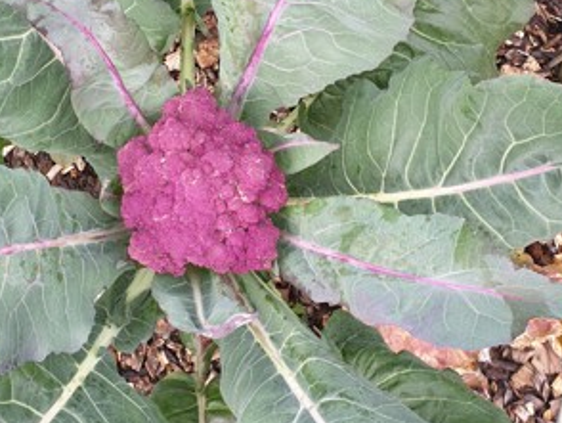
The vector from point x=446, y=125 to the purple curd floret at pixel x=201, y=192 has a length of 6 inches.
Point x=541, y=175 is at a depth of 42 inches.
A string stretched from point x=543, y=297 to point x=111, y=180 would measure 12 inches.
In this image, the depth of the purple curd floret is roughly 43 inches.
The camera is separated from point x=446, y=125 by 42 inches.
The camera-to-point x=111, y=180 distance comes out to 45 inches.
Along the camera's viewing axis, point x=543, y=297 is 39 inches out.
